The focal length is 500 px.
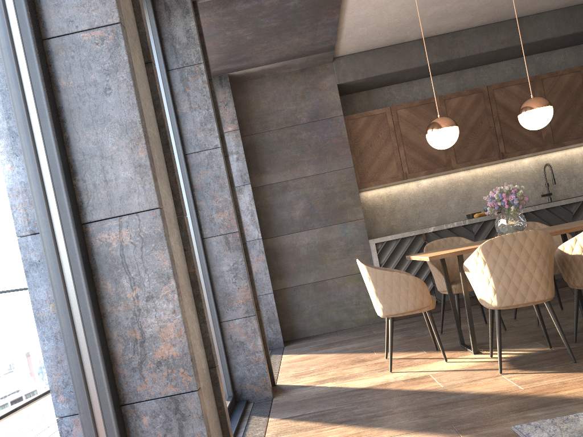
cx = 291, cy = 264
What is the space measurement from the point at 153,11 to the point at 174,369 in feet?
9.23

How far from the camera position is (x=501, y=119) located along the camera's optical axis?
5796 millimetres

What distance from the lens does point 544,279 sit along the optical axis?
2.97 m

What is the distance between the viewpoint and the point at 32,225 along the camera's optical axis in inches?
55.0

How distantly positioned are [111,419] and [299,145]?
15.1 ft

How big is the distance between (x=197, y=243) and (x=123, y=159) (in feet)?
6.15

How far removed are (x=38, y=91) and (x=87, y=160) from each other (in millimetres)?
244

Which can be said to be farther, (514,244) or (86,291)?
(514,244)

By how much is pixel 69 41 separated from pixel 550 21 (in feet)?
18.9

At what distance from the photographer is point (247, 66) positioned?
17.4ft

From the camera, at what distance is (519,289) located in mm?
2994

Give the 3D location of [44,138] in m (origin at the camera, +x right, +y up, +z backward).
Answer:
(-0.77, 0.39, -1.56)

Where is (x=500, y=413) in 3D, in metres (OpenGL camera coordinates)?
(1.03, -0.73, -2.47)

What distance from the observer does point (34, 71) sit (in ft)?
5.09

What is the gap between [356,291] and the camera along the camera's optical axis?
18.9 feet

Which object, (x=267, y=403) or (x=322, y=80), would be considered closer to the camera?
(x=267, y=403)

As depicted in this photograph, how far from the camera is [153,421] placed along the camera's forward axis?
1.63 meters

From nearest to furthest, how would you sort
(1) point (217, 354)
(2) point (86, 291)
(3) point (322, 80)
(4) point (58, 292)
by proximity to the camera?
(4) point (58, 292) < (2) point (86, 291) < (1) point (217, 354) < (3) point (322, 80)

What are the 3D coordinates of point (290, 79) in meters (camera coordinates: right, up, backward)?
(-0.02, 2.10, -5.71)

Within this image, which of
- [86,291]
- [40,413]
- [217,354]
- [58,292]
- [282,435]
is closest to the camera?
[40,413]

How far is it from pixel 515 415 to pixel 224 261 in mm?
2047

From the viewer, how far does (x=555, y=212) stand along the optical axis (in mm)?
5595

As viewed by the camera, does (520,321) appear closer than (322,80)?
Yes
